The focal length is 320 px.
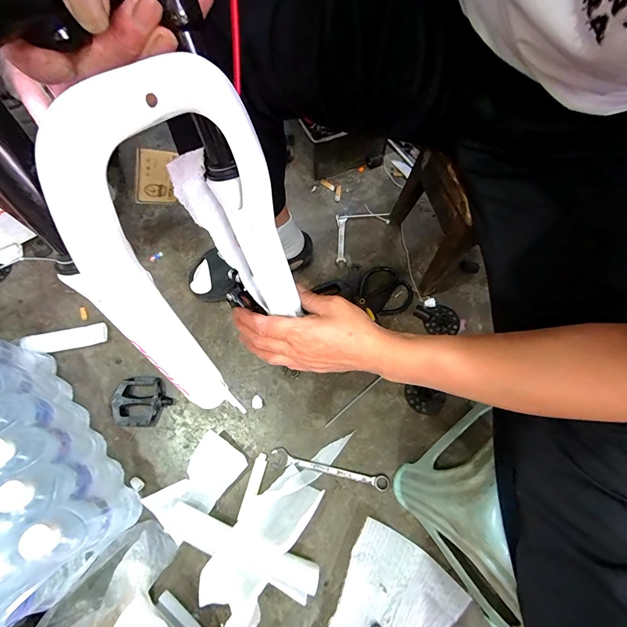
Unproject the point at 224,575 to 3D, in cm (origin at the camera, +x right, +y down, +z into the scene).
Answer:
(-13.2, 38.7, 47.3)

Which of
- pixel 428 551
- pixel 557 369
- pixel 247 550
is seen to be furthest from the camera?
pixel 428 551

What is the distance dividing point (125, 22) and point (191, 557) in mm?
673

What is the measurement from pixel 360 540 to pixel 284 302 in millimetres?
421

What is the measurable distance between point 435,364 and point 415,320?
0.38 meters

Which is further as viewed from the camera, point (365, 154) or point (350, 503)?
point (365, 154)

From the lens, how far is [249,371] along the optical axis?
0.64 meters

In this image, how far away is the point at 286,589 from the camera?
50.5 centimetres

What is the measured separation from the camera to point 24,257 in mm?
720

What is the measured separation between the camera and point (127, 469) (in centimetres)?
57.3

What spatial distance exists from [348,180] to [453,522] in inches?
29.20

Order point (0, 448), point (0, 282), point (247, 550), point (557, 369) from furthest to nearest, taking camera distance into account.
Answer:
1. point (0, 282)
2. point (247, 550)
3. point (0, 448)
4. point (557, 369)

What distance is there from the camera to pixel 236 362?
2.125 feet

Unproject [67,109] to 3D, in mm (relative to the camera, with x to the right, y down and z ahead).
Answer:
(-113, -93, 147)

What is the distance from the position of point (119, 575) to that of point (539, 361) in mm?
625

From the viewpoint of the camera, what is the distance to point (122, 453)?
0.58 m

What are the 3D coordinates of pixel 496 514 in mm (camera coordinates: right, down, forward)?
(207, 226, 361)

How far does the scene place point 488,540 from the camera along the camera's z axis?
36.8 centimetres

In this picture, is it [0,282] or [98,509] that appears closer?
[98,509]

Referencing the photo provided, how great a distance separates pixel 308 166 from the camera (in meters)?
0.82

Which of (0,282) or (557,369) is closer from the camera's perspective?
(557,369)

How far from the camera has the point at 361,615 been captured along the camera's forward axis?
0.49 metres

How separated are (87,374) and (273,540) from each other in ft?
1.55
